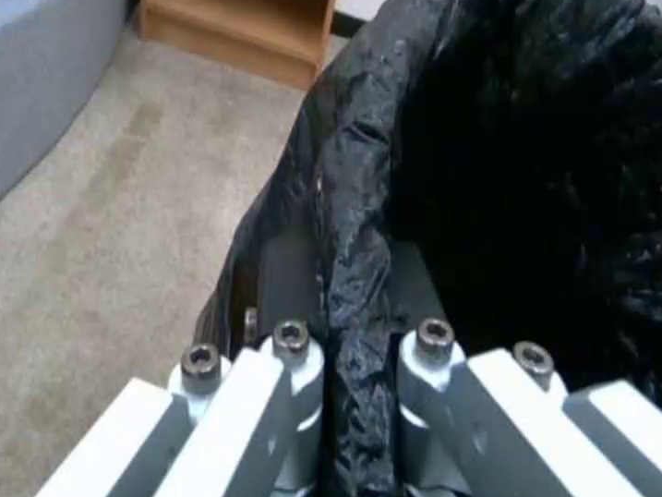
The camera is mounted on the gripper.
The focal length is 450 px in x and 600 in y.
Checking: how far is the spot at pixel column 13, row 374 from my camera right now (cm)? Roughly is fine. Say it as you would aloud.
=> forty-four centimetres
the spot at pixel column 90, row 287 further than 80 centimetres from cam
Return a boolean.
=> false
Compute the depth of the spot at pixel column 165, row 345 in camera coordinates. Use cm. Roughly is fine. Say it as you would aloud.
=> fifty-one centimetres
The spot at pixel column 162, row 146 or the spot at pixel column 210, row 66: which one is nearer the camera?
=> the spot at pixel column 162, row 146
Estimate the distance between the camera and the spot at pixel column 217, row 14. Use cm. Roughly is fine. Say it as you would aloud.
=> ninety-five centimetres
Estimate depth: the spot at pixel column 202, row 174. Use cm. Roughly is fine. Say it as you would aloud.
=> seventy-two centimetres
